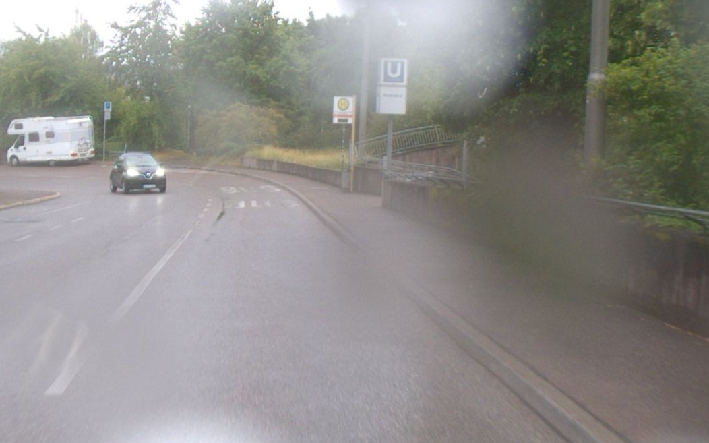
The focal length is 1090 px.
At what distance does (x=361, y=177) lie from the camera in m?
40.1

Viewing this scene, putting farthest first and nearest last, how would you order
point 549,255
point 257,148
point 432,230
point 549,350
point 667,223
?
point 257,148 > point 432,230 > point 549,255 > point 667,223 > point 549,350

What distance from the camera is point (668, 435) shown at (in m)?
5.92

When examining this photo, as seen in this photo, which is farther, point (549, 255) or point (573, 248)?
point (549, 255)

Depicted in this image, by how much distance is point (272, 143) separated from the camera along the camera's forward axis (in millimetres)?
64497

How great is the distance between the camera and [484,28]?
19.0 m

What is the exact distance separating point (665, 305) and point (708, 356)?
194cm

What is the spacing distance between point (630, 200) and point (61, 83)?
2602 inches

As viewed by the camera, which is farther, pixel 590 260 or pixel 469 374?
pixel 590 260

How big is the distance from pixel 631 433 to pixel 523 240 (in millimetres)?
9032

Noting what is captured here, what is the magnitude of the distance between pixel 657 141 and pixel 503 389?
801 centimetres

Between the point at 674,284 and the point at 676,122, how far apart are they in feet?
16.6

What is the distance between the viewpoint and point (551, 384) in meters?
7.21

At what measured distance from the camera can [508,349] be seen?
27.8 feet

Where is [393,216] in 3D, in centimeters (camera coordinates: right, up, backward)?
(91, 12, -2552)

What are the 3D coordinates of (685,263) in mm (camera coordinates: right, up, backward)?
(2912, -348, -9810)

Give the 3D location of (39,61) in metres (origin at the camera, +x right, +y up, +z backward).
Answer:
(-22.09, 10.67, -74.92)

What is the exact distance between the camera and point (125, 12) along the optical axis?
7415 centimetres

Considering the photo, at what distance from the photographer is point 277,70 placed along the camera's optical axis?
71657mm

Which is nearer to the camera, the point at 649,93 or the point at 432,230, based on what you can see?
the point at 649,93

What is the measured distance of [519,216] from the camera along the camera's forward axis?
15.5 metres

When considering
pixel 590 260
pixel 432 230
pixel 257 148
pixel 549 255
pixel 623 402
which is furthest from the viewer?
pixel 257 148

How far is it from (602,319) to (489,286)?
2471 millimetres
